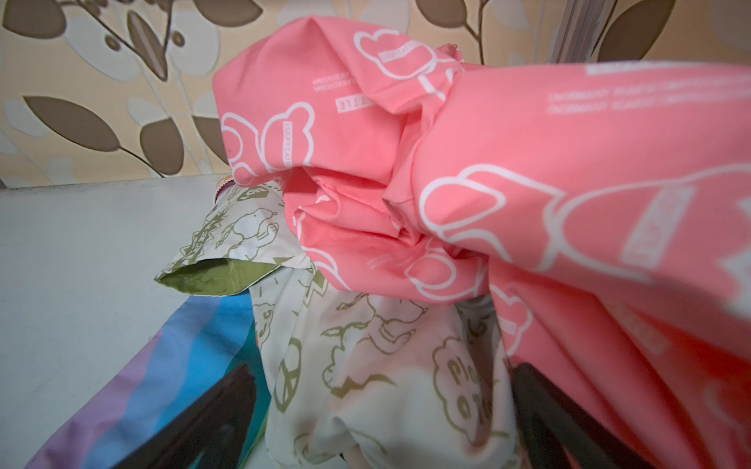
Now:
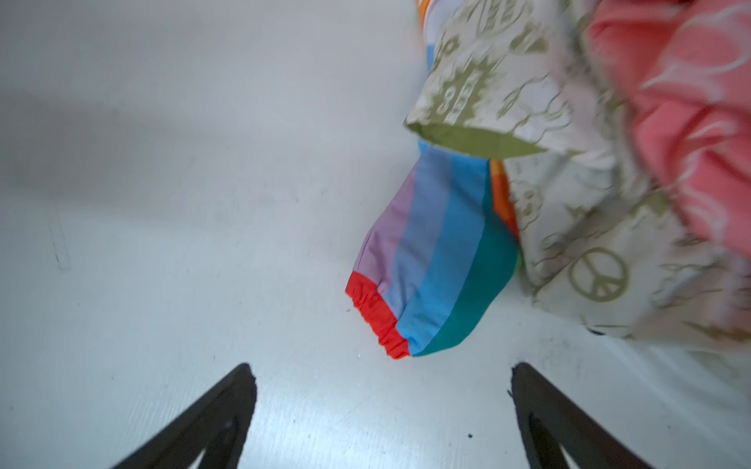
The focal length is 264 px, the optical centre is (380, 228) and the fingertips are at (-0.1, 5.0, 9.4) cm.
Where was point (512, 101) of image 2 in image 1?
[228, 232]
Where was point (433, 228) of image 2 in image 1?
[170, 388]
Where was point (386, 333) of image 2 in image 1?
out of view
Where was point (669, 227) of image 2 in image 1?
[327, 292]
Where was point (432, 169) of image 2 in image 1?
[185, 319]
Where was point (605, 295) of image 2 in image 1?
[288, 396]
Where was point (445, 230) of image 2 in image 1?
[182, 387]
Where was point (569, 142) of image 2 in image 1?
[276, 253]
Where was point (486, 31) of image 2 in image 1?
[231, 195]
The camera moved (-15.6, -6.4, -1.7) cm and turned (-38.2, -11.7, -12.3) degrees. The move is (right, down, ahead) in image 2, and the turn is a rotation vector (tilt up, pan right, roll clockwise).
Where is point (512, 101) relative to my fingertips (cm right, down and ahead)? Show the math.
In image 1: (228, 232)
Lens distortion: small
Corrected for the turn = (228, 232) rotated by (38.2, 11.7, 12.3) degrees = (287, 1)
Shift in x = 287 - 512 = -225 px
Pixels from centre = 287 - 380 = -93 px
Depth = (focal length × move right - pixels from centre × move ahead) / shift = (264 × (-15.6) - (-93) × (-1.7)) / (-225) = (-4118.4 - 158.1) / (-225) = -4276.5 / (-225) = 19.0 cm
Right of the camera ≈ 9.5 cm
Down from the camera ≈ -8.6 cm
Offset = (right, down, depth) - fingertips = (9.5, -8.6, 19.0) - (-0.1, 5.0, 9.4) = (9.6, -13.6, 9.6) cm
Between the fingers? no
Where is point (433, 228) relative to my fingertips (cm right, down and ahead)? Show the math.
In image 1: (170, 388)
Lens distortion: small
Corrected for the turn = (170, 388) rotated by (38.2, 11.7, 12.3) degrees = (255, 157)
Shift in x = 255 - 433 = -178 px
Pixels from centre = 255 - 380 = -125 px
Depth = (focal length × move right - pixels from centre × move ahead) / shift = (264 × (-15.6) - (-125) × (-1.7)) / (-178) = (-4118.4 - 212.5) / (-178) = -4330.9 / (-178) = 24.3 cm
Right of the camera = (x - centre x) × depth / focal length = (433 - 380) × 24.3 / 264 = 4.9 cm
Down from the camera = (y - centre y) × depth / focal length = (228 - 228) × 24.3 / 264 = 0.0 cm
Offset = (right, down, depth) - fingertips = (4.9, 0.0, 24.3) - (-0.1, 5.0, 9.4) = (5.0, -5.0, 14.9) cm
Between the fingers? no
